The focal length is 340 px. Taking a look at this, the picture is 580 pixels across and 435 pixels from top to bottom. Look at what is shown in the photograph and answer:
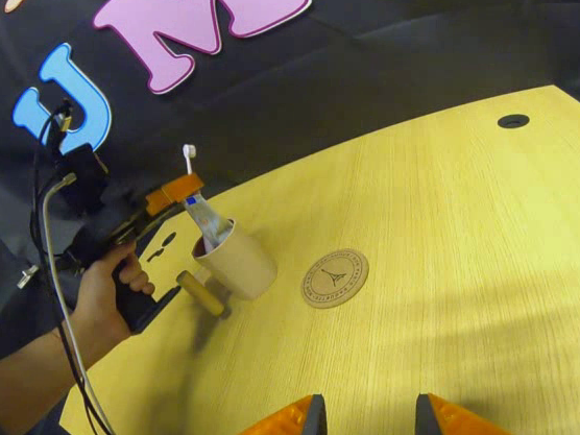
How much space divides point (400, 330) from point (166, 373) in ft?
1.222

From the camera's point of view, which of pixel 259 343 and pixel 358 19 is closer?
pixel 259 343

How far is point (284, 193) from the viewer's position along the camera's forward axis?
0.664 metres

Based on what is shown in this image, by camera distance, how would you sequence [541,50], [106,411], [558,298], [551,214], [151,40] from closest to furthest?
[558,298] → [551,214] → [541,50] → [106,411] → [151,40]

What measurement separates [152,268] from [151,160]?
1.002 ft

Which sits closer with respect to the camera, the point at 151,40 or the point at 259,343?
the point at 259,343

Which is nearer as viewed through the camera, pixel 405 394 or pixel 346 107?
pixel 405 394

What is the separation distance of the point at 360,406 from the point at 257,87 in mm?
608

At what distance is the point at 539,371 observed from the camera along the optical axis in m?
0.166

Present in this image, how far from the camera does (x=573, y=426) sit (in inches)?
4.58

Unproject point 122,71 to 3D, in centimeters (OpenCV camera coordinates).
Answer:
(-36.7, -34.9, 58.1)

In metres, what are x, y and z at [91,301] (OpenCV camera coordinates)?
(-0.192, 0.080, 0.268)

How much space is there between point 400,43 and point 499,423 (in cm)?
61.4

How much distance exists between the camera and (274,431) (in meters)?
0.107

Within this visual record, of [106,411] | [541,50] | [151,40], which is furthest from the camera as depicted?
[151,40]

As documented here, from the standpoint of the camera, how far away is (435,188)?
0.415m

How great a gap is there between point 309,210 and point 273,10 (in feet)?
1.337

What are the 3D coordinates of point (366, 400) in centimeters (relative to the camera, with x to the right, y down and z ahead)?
(5.8, 17.5, 23.9)

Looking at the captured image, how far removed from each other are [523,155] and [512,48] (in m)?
0.278

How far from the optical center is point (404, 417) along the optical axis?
0.674 ft

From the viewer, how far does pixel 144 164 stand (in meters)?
0.786

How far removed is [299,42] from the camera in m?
0.524

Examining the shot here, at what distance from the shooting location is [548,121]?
0.381 metres
